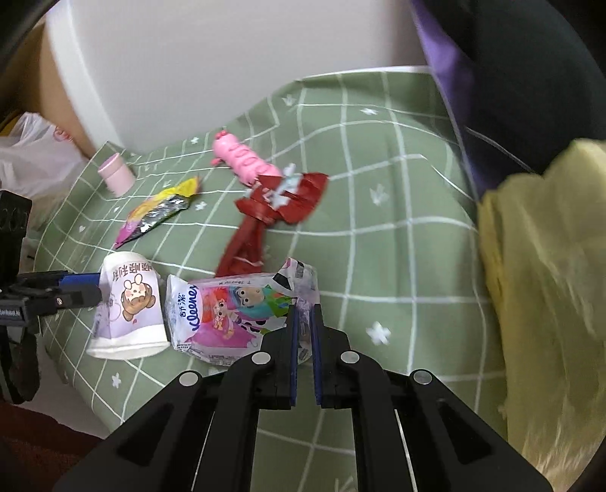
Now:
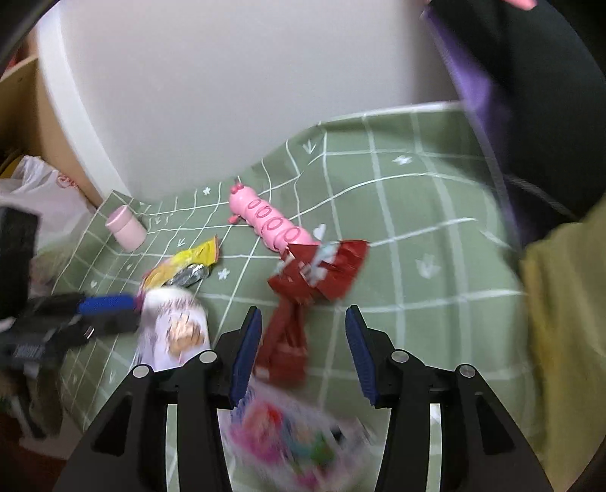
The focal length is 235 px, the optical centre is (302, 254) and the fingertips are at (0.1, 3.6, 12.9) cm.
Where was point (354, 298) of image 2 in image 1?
[312, 224]
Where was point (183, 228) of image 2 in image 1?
[170, 173]
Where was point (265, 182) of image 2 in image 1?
[248, 131]
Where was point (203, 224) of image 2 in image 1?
[188, 168]
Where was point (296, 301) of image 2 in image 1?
[258, 218]
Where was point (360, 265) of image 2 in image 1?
[320, 197]
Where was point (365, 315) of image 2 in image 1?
[321, 238]
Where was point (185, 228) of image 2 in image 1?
[171, 172]
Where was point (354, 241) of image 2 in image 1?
[315, 174]
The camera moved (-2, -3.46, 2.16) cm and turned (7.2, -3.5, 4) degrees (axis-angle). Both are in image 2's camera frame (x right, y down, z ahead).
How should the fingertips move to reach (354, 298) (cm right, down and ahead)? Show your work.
Same point in image 1: (312, 224)
Lens distortion: small
Corrected for the turn = (312, 224) rotated by (-7.2, 3.5, -4) degrees = (325, 252)
Disparity in y = 252 - 298 = -46 px
Pixels from centre = 252 - 254 = -2 px
Depth = (focal length × move down - pixels from centre × move ahead) / disparity = (235 × (-3.46) - (-2) × 2.16) / (-46) = (-813.1 - (-4.32)) / (-46) = -808.78 / (-46) = 17.6 cm
Right of the camera = (x - centre x) × depth / focal length = (354 - 302) × 17.6 / 235 = 3.9 cm
Down from the camera = (y - centre y) × depth / focal length = (298 - 254) × 17.6 / 235 = 3.3 cm
Offset = (right, down, depth) - fingertips = (3.9, 3.3, 17.6) - (0.1, 3.6, 12.9) = (3.8, -0.3, 4.7) cm
If I closed now, would that point be between the fingertips? no
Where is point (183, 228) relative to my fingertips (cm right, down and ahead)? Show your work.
Same point in image 1: (170, 173)
Lens distortion: too large to triangulate
Depth by eye ≈ 30.6 cm
Right of the camera ≈ -17.2 cm
Down from the camera ≈ -3.7 cm
Offset = (right, down, depth) - fingertips = (-17.2, -3.7, 30.6) - (0.1, 3.6, 12.9) = (-17.3, -7.3, 17.7) cm
If I closed now, would that point be between the fingertips? no
